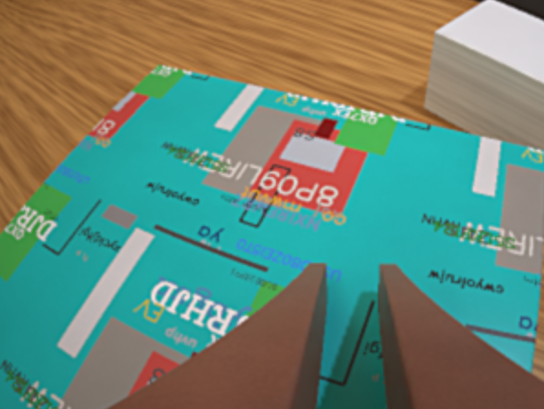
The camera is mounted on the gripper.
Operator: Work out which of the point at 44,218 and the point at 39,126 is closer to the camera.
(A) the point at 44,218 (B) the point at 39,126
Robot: A
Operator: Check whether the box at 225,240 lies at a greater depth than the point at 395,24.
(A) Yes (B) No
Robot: B
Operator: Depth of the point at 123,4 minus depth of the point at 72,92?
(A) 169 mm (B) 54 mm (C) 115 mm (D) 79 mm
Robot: D
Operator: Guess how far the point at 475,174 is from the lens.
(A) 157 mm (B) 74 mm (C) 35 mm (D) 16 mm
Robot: A
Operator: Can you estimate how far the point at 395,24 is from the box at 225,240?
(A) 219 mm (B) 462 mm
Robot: A
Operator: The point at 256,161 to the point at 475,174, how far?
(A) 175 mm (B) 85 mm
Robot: B
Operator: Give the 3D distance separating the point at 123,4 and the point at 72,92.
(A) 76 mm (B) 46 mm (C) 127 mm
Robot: C
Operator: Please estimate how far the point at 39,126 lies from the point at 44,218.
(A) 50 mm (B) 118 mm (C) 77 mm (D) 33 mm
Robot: B
